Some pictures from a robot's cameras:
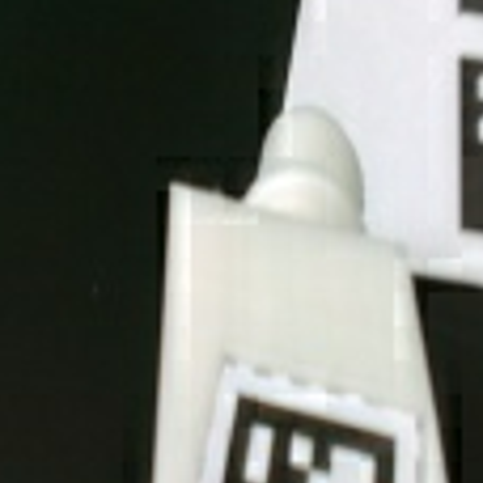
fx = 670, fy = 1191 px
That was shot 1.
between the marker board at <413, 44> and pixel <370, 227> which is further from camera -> The marker board at <413, 44>.
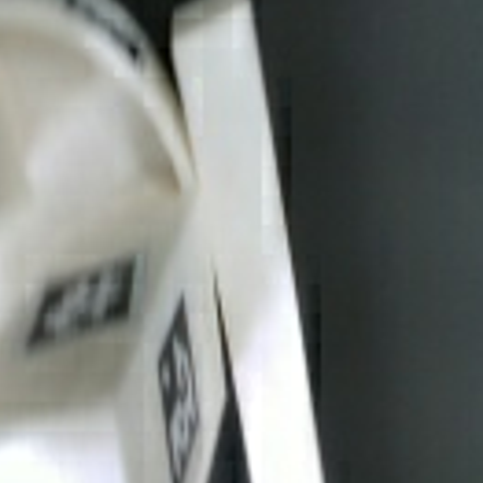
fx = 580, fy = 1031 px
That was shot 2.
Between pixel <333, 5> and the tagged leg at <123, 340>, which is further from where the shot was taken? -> Pixel <333, 5>.
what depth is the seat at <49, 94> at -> 16.4cm.
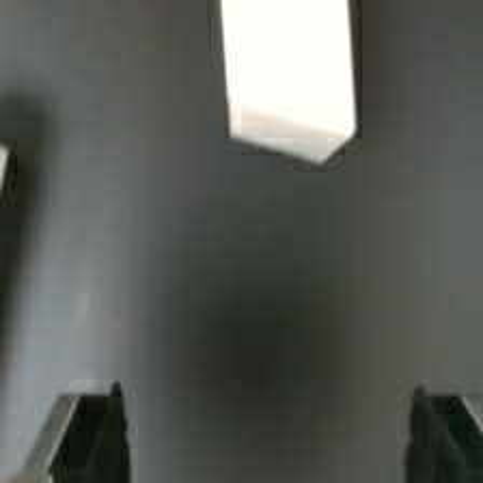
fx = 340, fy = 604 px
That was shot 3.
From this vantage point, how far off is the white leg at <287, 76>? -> 9.4cm.
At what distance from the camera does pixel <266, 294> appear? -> 12.8cm.
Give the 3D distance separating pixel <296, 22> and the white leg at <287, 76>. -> 0.9cm.
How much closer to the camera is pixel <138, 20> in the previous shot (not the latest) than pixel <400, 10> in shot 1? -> 5.4cm.
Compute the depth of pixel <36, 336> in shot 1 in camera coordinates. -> 16.7cm.
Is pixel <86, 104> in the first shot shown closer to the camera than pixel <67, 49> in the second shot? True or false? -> False.
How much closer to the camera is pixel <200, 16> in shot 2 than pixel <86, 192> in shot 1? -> 4.4cm.
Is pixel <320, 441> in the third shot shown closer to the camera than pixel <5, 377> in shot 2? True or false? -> False.
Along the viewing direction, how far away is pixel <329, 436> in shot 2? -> 20.6cm.
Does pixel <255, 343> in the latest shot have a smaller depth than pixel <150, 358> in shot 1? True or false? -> True.
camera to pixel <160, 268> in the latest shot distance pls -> 12.7cm.
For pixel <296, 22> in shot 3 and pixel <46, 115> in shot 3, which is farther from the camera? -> Pixel <46, 115> in shot 3.
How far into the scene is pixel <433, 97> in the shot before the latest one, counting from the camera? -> 18.6cm.
